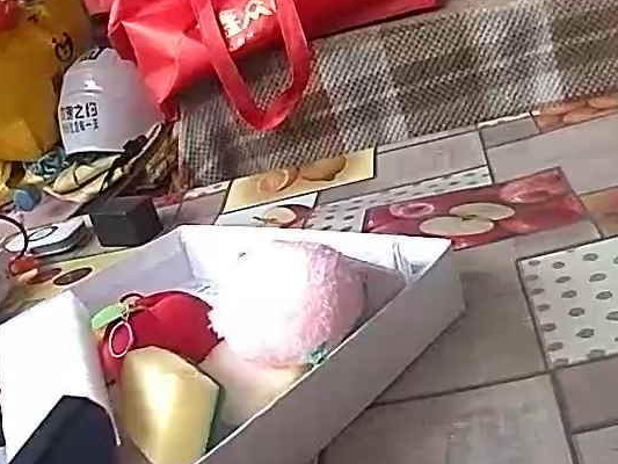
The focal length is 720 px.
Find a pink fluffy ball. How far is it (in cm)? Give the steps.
Pixel: (291, 299)
Endpoints: (244, 357), (331, 248)
Size in the image = sqrt((331 - 244)**2 + (357 - 248)**2) = 139 px
Real size ~ 6.5 cm
Distance = focal length * real size / size in the image = 720 * 6.5 / 139 = 33.7 cm
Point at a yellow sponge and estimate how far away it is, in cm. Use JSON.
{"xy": [168, 399], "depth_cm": 28.6}
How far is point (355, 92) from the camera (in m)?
0.859
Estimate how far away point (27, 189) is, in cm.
93.1
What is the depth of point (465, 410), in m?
0.310
